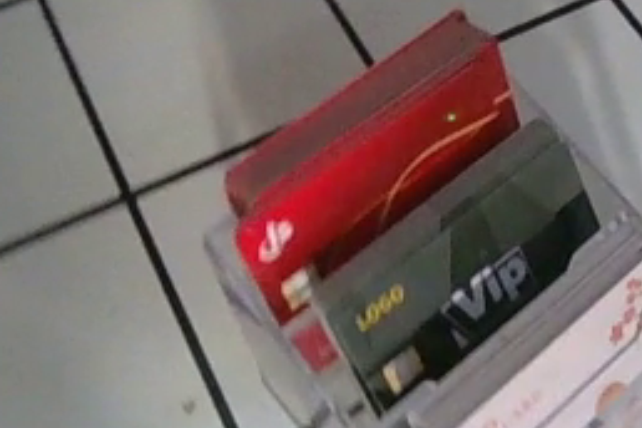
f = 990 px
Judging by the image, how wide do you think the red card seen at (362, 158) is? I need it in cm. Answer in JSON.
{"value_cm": 3.9}
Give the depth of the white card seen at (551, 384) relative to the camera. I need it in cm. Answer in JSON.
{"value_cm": 26.1}
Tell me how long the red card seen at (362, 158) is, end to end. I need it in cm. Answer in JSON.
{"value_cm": 9.3}
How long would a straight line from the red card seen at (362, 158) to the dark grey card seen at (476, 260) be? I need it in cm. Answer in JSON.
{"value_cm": 4.4}
